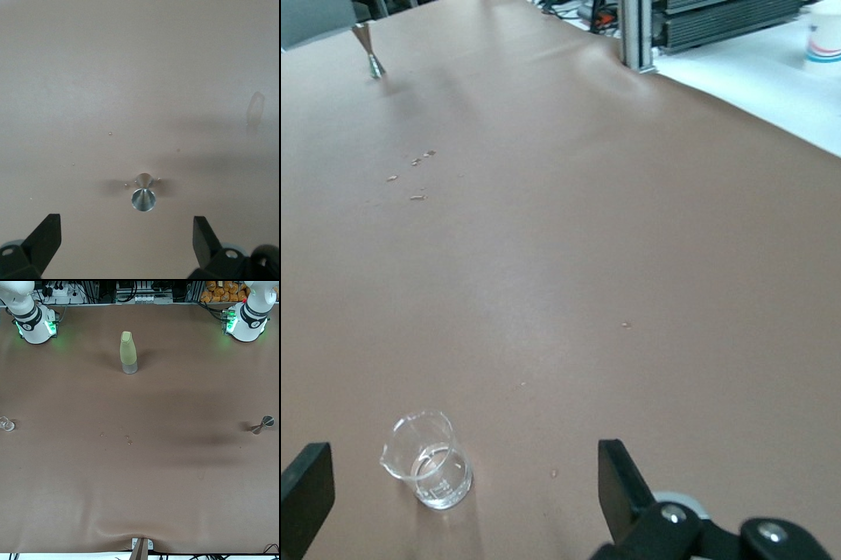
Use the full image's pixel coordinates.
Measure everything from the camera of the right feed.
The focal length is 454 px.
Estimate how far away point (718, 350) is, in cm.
36.9
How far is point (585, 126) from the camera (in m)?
0.692
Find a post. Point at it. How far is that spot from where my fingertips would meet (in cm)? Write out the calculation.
Where the fingertips would meet: at (467, 446), depth ≈ 16.4 cm
Post: at (638, 36), depth ≈ 74.5 cm
Ahead = object depth - fingertip depth = 74.5 - 16.4 = 58.1 cm
Right of the fingertips ≈ 24.5 cm
Down from the fingertips ≈ -46.8 cm
Straight-line distance = sqrt(ahead^2 + right^2 + down^2) = sqrt(58.1^2 + 24.5^2 + (-46.8)^2) = 78.5 cm
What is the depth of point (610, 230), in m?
0.505
